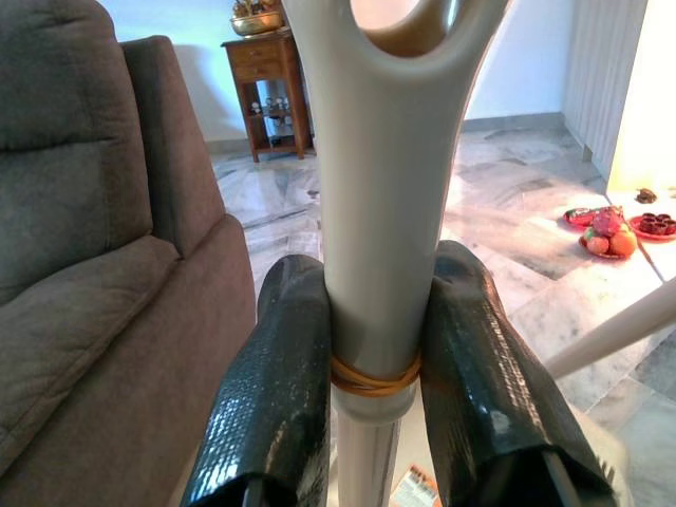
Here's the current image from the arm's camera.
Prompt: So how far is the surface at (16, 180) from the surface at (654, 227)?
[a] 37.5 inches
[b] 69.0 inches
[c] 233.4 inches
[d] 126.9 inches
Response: [b] 69.0 inches

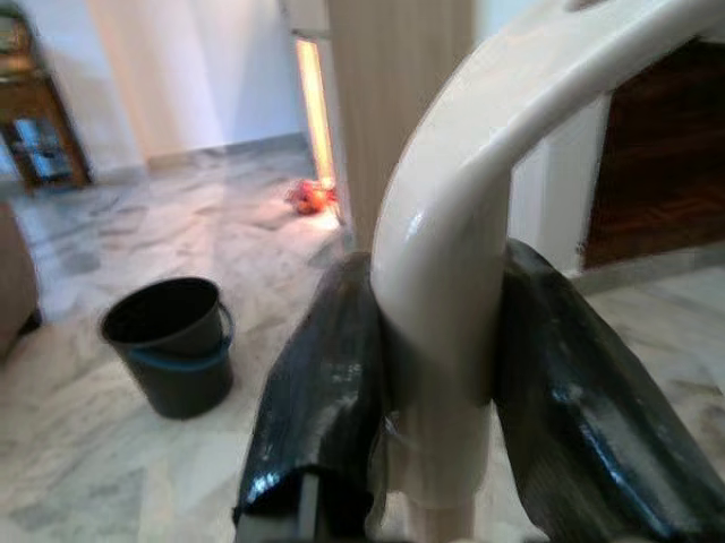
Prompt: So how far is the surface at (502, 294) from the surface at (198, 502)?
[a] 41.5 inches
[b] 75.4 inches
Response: [a] 41.5 inches

